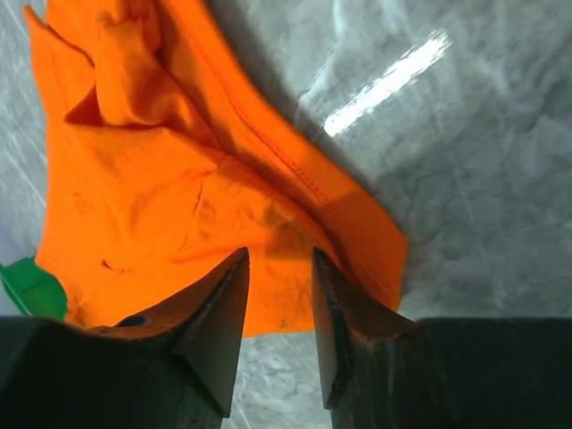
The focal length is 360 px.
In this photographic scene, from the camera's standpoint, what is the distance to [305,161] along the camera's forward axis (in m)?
0.127

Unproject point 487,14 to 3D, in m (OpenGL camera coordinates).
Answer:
(0.045, 0.045, -0.078)

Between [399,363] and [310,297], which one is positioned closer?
[399,363]

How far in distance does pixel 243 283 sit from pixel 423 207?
0.071 m

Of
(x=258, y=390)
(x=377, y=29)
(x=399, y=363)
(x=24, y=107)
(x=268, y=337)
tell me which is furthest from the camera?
(x=24, y=107)

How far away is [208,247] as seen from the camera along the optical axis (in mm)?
178

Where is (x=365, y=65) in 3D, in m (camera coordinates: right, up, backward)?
(0.023, 0.043, -0.101)

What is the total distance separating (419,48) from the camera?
0.090 metres

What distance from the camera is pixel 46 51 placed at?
0.650 ft

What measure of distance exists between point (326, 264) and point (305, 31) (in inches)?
2.95

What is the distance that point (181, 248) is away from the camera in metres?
0.189

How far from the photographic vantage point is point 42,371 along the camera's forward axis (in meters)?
0.035

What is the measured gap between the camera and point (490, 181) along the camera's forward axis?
9.4 cm

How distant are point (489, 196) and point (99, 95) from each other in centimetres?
15.2

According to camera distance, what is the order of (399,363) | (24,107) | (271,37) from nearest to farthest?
(399,363)
(271,37)
(24,107)

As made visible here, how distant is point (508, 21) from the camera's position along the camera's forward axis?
2.99 inches

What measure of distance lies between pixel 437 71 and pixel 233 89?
0.239 feet

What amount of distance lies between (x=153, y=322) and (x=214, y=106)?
3.65 inches

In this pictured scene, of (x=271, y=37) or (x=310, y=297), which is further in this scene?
(x=310, y=297)

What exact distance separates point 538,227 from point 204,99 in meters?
0.121

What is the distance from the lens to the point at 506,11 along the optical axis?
2.96 inches

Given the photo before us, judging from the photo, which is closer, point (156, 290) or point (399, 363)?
point (399, 363)

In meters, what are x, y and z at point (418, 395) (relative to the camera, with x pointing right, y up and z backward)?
(0.013, -0.018, -0.035)
